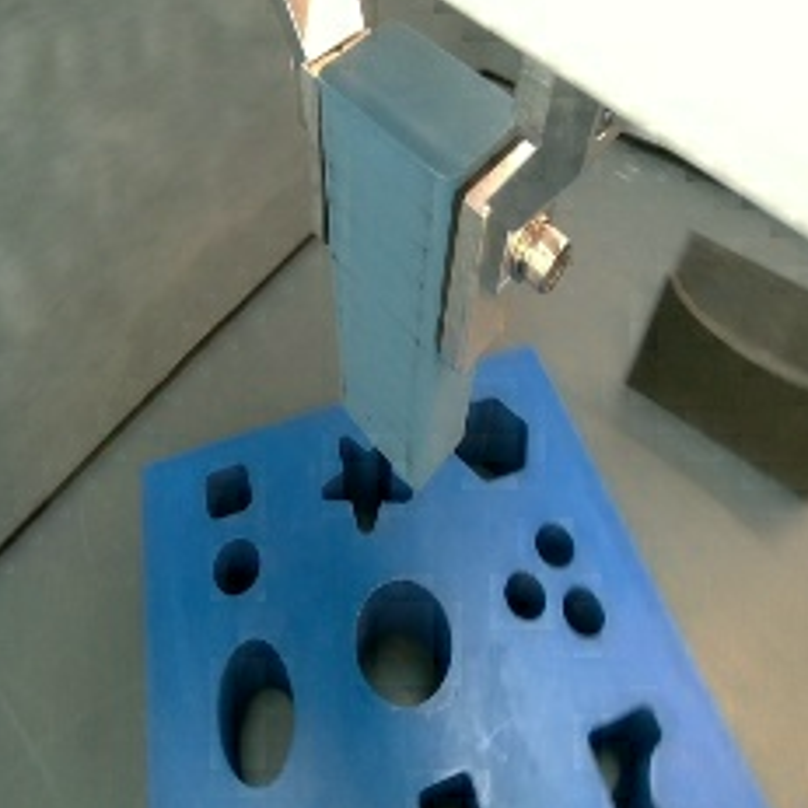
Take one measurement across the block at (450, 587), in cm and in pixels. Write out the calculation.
Real size ≈ 23.5 cm
Opposite edges: (148, 587), (652, 587)
Size in the image = 652 − 148 = 504 px
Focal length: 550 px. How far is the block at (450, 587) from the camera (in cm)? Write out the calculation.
Depth = focal length × real size ÷ size in the image = 550 × 23.5 ÷ 504 = 25.6 cm
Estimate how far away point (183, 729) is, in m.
0.225
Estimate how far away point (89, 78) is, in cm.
35.7
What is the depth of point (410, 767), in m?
0.217
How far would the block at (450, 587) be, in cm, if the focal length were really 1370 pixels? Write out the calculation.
Depth = focal length × real size ÷ size in the image = 1370 × 23.5 ÷ 504 = 63.9 cm
